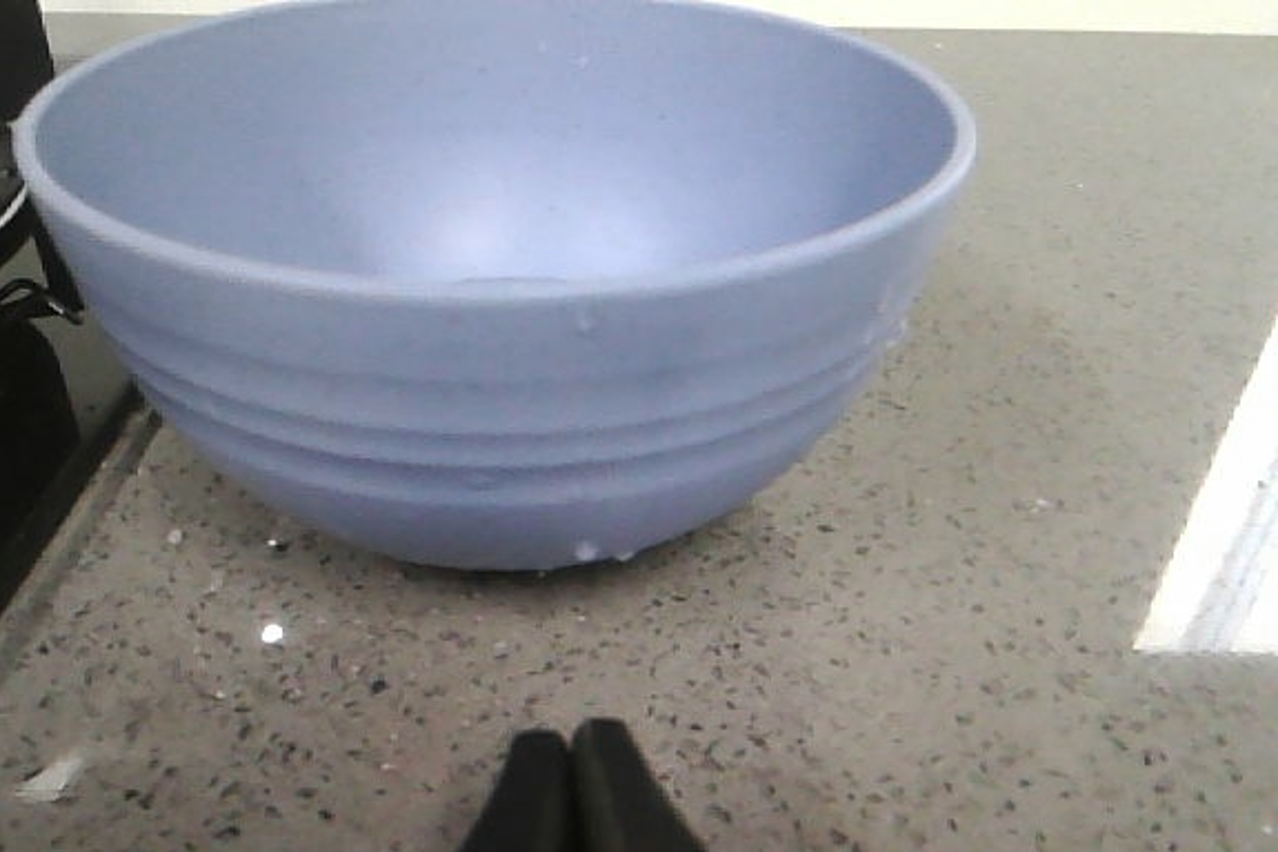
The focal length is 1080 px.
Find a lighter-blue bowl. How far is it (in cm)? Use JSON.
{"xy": [518, 354], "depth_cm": 12.4}
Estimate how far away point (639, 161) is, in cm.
25.0
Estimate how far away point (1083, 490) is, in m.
0.222
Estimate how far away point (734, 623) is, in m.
0.189
